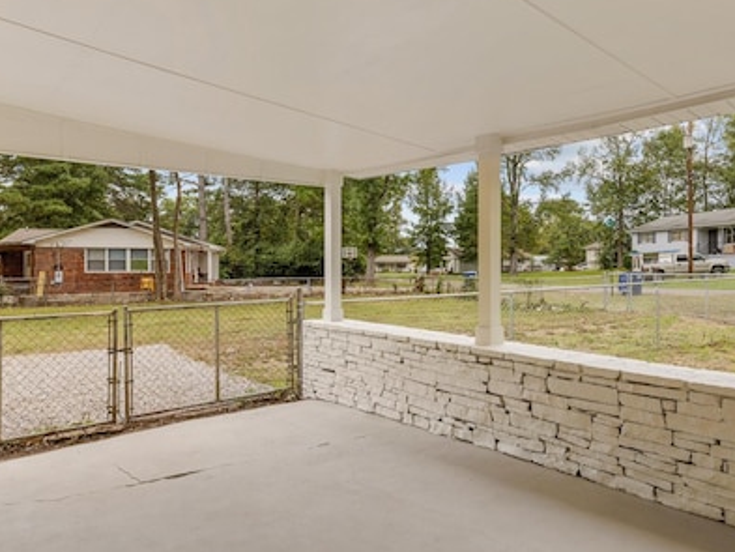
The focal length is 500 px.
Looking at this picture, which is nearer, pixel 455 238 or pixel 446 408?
pixel 446 408

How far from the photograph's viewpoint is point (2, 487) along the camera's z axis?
356 cm

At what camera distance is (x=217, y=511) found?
9.70ft

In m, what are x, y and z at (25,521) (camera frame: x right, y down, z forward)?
(-1.82, 1.34, 3.02)

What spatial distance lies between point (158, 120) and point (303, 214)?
14380 mm

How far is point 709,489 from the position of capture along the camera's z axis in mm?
2456

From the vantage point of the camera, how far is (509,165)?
981cm

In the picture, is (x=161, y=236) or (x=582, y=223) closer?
(x=582, y=223)

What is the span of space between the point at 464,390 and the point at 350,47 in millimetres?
2651

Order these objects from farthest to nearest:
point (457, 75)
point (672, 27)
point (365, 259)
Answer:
point (365, 259) → point (457, 75) → point (672, 27)

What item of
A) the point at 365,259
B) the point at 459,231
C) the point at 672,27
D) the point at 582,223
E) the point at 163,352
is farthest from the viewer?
the point at 365,259

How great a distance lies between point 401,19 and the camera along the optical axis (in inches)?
84.6

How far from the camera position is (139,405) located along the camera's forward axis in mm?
5351

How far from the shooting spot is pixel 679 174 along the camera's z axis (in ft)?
16.5

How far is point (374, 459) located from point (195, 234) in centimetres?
1527

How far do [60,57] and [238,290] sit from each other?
11.1 m

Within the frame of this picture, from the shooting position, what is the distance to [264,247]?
17615 mm

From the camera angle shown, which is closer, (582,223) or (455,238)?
(582,223)

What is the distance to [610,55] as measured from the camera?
7.67 feet

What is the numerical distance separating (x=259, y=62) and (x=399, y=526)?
8.33 feet

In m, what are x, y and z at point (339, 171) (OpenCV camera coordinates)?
(-0.26, -1.15, 5.64)

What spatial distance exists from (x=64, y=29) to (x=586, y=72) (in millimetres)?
2514

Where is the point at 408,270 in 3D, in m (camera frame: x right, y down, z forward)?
(1.40, -0.17, 15.60)
